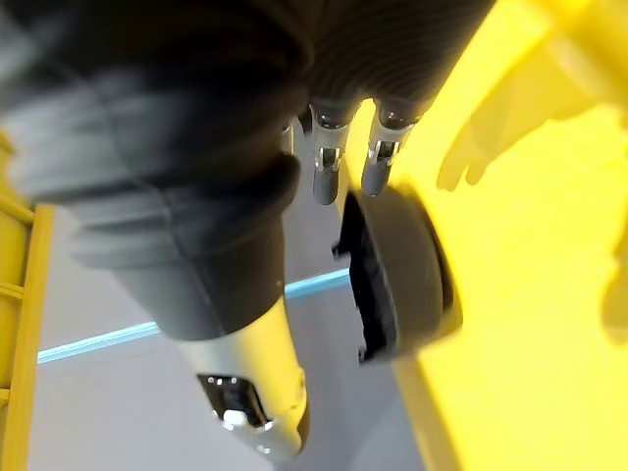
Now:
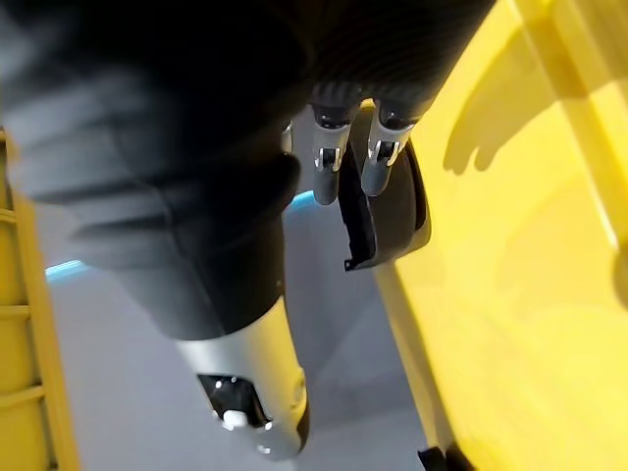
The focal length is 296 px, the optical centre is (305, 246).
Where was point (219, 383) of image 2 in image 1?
on the gripper
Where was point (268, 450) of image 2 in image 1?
on the gripper
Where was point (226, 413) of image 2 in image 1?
on the gripper
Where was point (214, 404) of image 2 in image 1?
on the gripper
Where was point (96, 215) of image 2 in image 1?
on the gripper
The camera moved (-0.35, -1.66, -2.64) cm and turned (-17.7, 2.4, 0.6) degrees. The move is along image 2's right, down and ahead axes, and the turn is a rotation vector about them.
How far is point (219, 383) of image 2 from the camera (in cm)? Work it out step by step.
In image 1: it moves with the camera, so can't triangulate
Depth by eye: about 10.0 cm
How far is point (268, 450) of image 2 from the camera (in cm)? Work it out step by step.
In image 1: it moves with the camera, so can't triangulate
Depth by eye: about 12.6 cm
